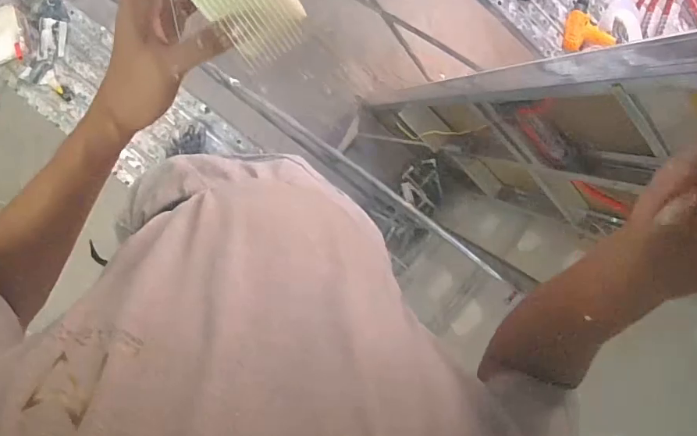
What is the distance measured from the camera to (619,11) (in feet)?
4.01

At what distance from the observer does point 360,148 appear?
2.40 m

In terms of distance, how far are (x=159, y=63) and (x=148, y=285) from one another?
0.499ft

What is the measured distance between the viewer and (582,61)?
1.05m

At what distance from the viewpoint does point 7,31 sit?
1.16 m

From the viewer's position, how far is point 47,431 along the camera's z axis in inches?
7.46

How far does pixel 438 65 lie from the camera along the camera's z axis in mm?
2077

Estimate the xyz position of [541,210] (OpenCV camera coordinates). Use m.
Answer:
(0.615, -0.003, 1.427)

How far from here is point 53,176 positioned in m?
0.32

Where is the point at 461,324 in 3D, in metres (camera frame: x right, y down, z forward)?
(0.420, 0.378, 1.664)

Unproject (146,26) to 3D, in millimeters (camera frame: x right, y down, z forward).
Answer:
(-133, -130, 286)

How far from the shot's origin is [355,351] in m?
0.31

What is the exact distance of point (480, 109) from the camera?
50.60 inches
